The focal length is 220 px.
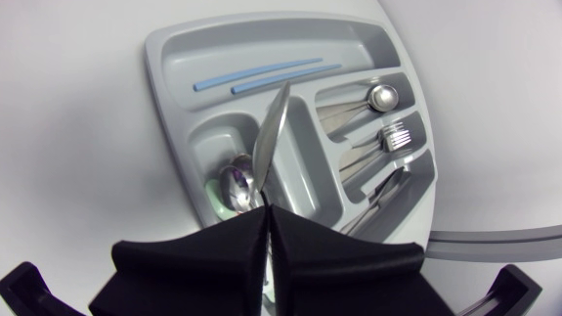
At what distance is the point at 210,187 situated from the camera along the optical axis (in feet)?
0.54

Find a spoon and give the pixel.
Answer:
(272, 134)

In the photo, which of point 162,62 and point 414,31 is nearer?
point 162,62

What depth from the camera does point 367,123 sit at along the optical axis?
0.917ft

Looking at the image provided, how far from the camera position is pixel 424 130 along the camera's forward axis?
0.31 meters

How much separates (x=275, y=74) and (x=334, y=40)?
0.454 feet

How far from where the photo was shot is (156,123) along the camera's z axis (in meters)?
0.17

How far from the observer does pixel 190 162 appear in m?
0.15

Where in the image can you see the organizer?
(168,95)

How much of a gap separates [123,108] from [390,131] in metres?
0.35

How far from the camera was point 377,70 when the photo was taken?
25.6cm

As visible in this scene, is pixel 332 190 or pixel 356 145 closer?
pixel 332 190

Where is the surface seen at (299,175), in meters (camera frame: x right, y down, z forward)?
(0.019, 0.018, 0.222)

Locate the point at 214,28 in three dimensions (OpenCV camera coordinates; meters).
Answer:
(-0.058, -0.114, 0.167)

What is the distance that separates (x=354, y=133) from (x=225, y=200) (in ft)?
0.56

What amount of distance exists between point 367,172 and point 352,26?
0.21m

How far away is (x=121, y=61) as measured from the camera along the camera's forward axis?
0.15 m

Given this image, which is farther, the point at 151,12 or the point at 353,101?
the point at 353,101

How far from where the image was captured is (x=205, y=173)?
0.602 ft
